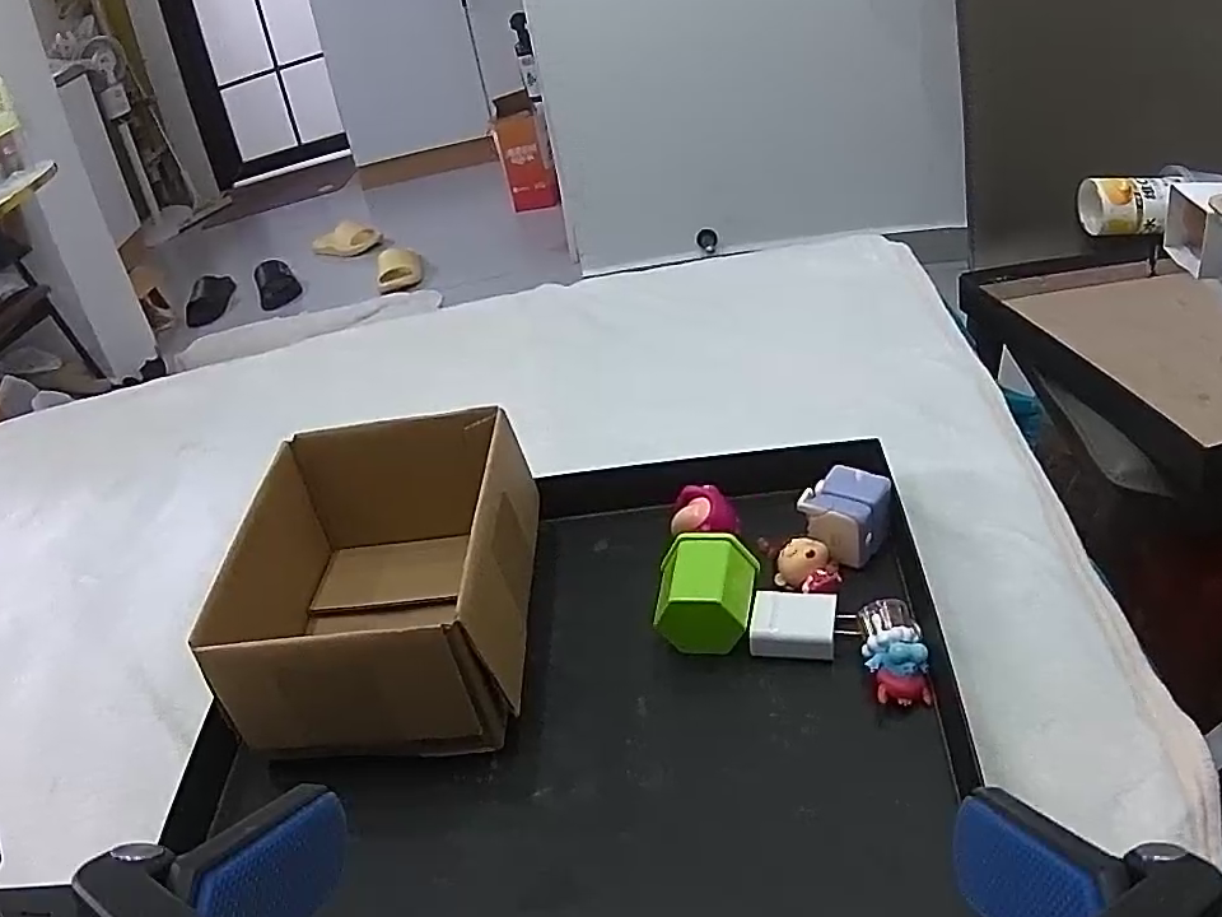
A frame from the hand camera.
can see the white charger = yes
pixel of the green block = (704, 592)
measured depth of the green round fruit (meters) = no green round fruit in this image
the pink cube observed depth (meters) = not in view
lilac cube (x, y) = (850, 510)
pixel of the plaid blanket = not in this picture
